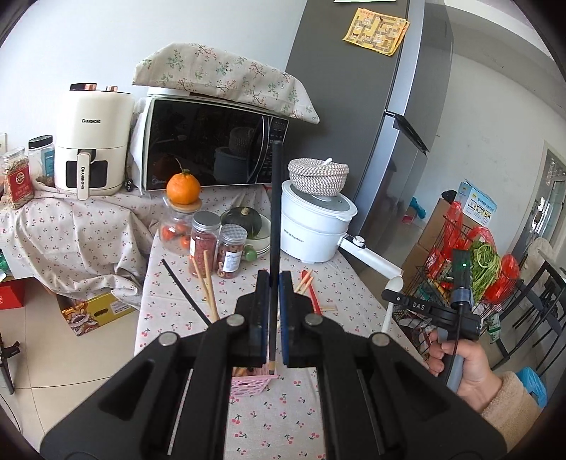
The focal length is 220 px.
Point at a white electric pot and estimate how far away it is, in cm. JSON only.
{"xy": [315, 224], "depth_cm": 55.3}
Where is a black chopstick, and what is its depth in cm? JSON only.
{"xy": [189, 297], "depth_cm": 40.5}
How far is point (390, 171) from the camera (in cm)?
67.2
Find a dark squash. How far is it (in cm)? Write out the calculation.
Pixel: (244, 216)
Edges: (227, 211), (260, 228)
Span in pixels = sqrt((260 - 227)^2 + (228 - 211)^2) = 37 px
Real span ≈ 10.0 cm
Distance from the camera = focal length * real span / span in pixels = 220 * 10.0 / 37 = 59.5 cm
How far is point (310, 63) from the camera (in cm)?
75.5
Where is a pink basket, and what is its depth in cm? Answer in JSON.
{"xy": [248, 385], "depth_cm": 23.6}
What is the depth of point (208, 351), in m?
0.060
